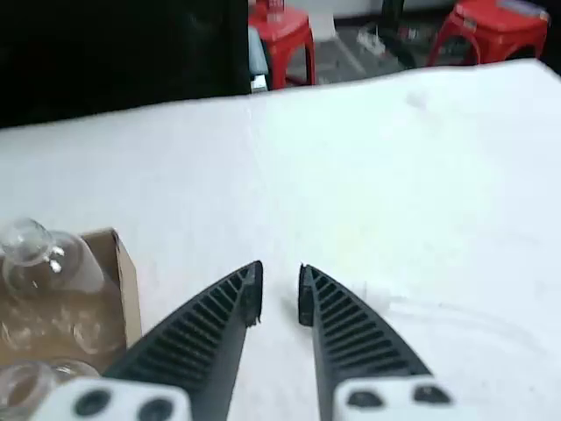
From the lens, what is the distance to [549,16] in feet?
4.514

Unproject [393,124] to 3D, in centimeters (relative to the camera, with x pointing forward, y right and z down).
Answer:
(42.5, 11.1, -9.3)

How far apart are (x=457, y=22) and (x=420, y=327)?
57.52 inches

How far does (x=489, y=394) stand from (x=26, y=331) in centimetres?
30.5

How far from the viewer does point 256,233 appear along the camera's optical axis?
0.325 meters

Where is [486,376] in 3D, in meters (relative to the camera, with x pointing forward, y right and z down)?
(0.251, 0.125, 0.105)

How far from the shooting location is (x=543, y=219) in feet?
1.106

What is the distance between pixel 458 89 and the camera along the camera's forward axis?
0.470 meters

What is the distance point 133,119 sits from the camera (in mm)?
432

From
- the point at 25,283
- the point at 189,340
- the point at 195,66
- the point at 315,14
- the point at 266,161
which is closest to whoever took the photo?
the point at 189,340

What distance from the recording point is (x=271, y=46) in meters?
1.224

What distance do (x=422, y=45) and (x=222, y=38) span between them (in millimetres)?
1670

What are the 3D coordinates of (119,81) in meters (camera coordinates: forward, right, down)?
(0.586, -0.251, -0.191)

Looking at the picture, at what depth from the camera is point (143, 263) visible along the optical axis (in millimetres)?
307

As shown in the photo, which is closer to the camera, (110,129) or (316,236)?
(316,236)

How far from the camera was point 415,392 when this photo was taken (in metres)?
0.074

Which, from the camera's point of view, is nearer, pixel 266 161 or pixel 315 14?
pixel 266 161

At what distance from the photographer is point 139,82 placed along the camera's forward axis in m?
0.594

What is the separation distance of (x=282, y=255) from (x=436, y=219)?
13.5 cm

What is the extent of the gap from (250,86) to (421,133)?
351mm

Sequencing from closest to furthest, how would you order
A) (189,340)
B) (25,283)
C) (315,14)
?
(189,340) → (25,283) → (315,14)

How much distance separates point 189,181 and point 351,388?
316mm
